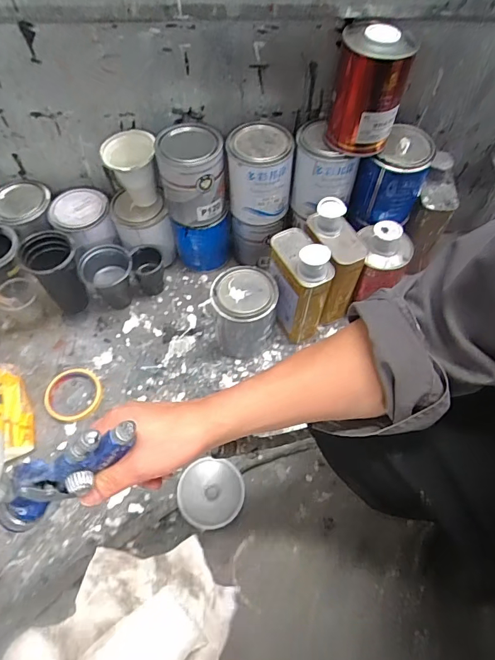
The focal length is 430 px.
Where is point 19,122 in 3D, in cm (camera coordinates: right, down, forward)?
(-38.9, -35.4, 74.0)

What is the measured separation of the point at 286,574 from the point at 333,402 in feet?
1.213

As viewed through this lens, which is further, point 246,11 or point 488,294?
point 246,11

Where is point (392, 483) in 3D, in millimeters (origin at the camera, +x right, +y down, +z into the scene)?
(139, 146, 415)

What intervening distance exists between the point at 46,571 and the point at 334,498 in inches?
16.92

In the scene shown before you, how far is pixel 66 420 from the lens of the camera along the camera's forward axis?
0.724 meters

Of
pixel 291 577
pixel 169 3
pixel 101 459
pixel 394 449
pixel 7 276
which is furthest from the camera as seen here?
pixel 7 276

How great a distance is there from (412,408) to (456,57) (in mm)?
575

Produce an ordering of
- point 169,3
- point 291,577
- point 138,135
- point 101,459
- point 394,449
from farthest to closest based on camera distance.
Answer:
point 138,135
point 291,577
point 169,3
point 394,449
point 101,459

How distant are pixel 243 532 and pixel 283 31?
0.713 metres

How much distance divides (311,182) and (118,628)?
25.12 inches

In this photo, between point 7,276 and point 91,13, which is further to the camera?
point 7,276

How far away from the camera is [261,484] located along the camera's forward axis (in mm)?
673

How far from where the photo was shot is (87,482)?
35.5 cm

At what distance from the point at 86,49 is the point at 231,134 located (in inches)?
9.42

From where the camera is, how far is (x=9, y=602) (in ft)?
1.936

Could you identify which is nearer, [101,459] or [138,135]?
[101,459]

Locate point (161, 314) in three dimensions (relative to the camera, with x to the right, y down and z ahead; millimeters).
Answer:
(-167, -31, 843)

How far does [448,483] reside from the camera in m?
0.393

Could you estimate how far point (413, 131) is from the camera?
69.7cm

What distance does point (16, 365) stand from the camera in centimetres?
77.3

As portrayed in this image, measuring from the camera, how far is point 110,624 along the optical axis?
354 mm

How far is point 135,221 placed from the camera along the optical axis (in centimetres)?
78.2
